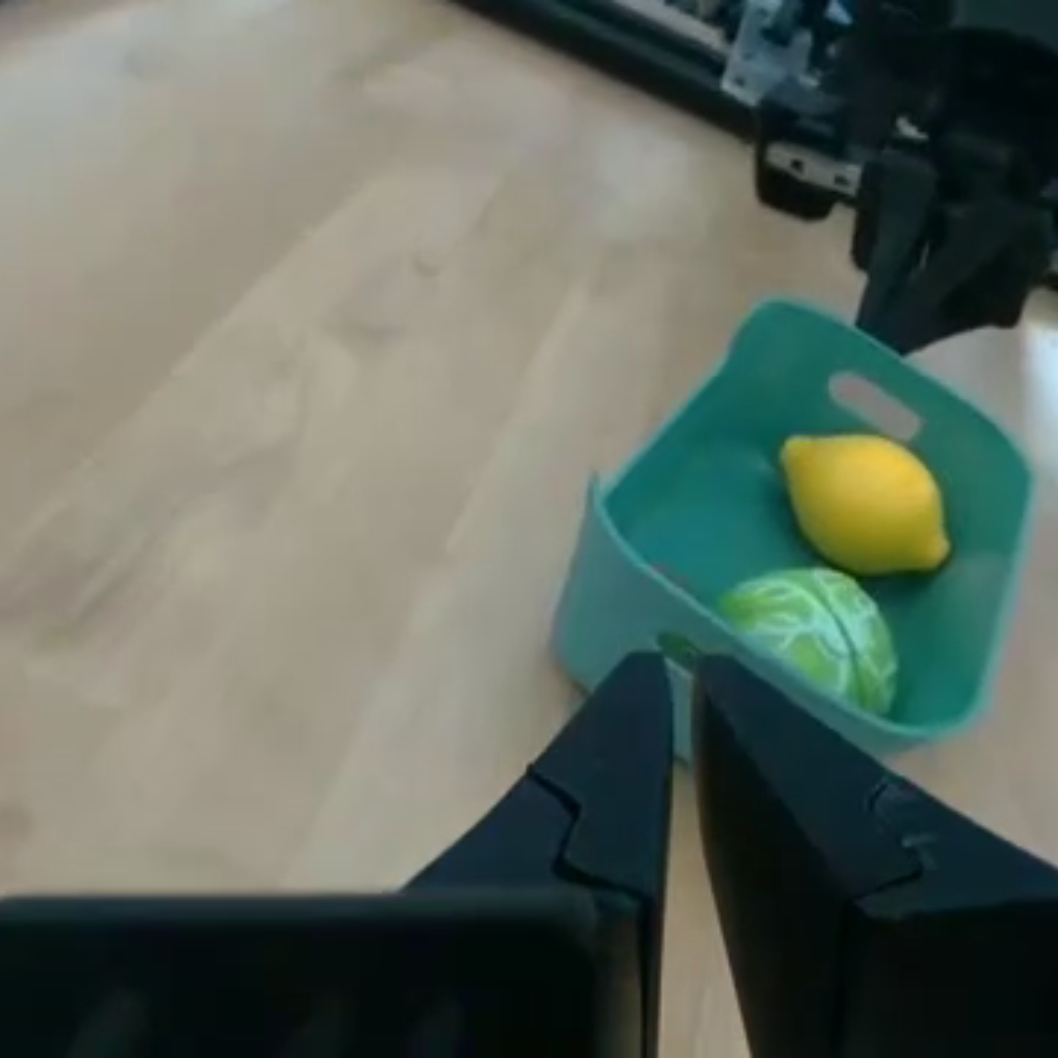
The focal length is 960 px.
**In the camera image, which one lacks the other on its right side: the teal tupperware or the yellow lemon?**
the yellow lemon

**Which side of the yellow lemon, right or left in the camera view, faces away from the teal tupperware?**
right

